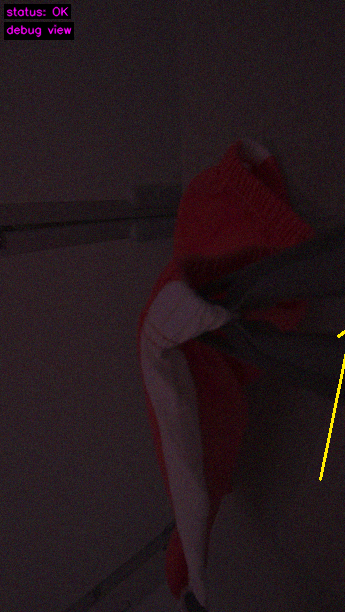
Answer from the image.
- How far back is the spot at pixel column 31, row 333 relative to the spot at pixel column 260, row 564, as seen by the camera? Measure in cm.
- 17.5cm
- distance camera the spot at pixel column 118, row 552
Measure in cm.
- 74.6cm
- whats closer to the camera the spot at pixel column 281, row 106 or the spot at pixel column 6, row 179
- the spot at pixel column 281, row 106
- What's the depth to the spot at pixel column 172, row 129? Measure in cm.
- 56.0cm
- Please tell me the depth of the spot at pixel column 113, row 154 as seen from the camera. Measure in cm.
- 50.6cm
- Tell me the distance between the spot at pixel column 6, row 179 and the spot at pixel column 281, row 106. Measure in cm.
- 38.6cm
